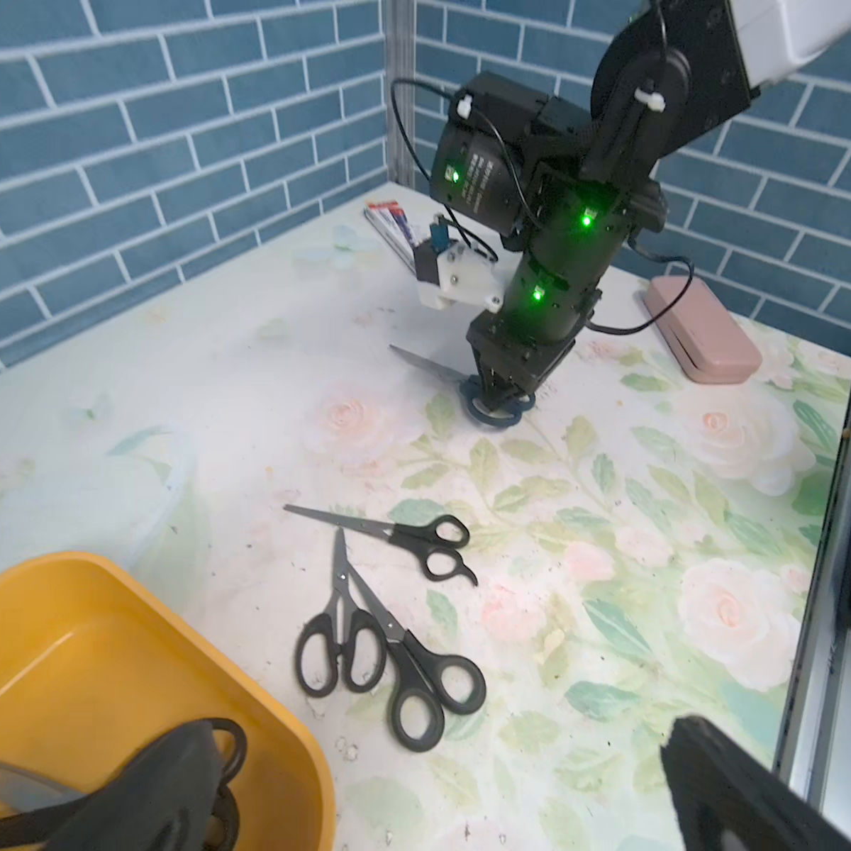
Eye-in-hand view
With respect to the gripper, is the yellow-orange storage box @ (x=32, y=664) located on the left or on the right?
left

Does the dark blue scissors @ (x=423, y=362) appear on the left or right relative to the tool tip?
left

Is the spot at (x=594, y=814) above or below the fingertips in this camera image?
below

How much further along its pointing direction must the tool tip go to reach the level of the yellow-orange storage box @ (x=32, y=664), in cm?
14.6cm

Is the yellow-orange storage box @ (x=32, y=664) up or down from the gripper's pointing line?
down

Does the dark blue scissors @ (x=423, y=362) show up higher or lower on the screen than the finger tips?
higher

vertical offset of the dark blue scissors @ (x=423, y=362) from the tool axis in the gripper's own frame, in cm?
down: 5.5cm

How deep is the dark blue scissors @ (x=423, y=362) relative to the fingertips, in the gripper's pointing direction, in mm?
415mm

